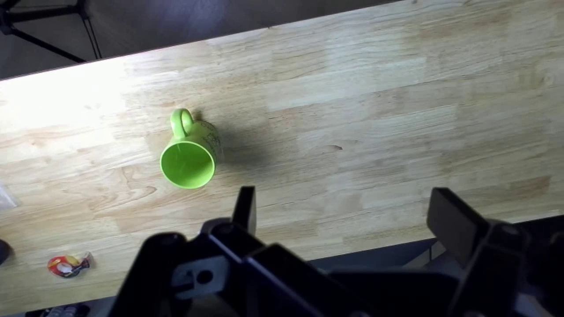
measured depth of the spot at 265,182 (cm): 64.5
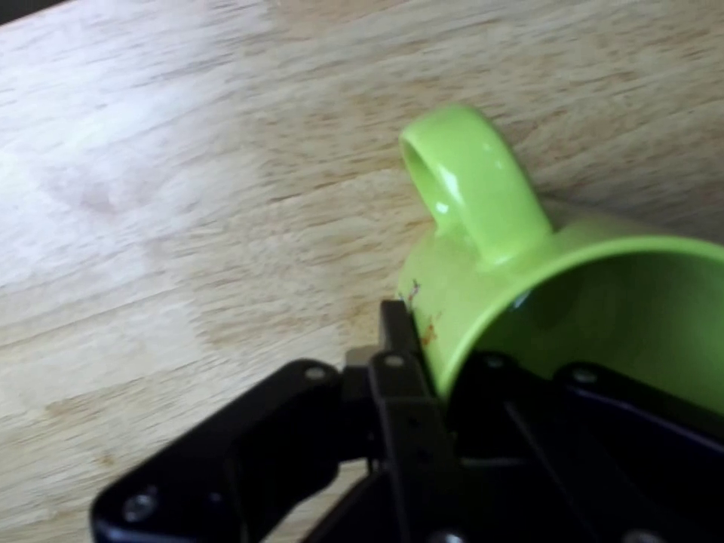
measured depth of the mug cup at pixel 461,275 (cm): 14.1
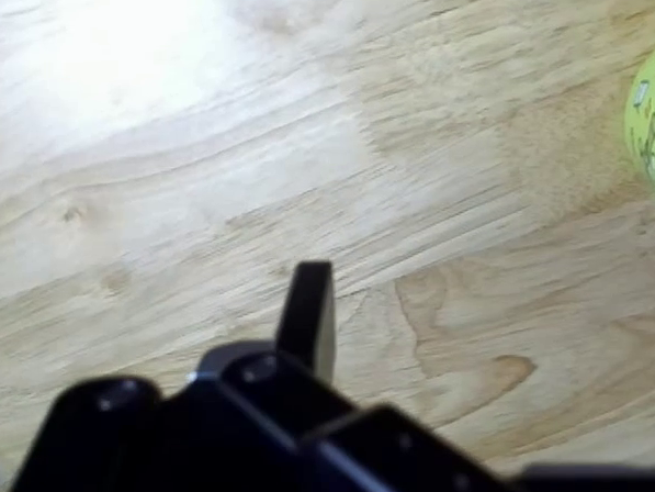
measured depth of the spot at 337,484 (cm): 9.1
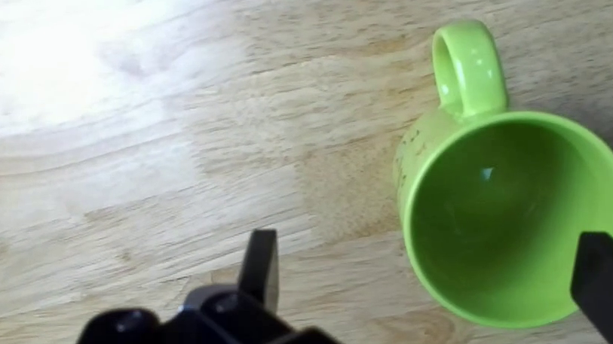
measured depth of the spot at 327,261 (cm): 31.7
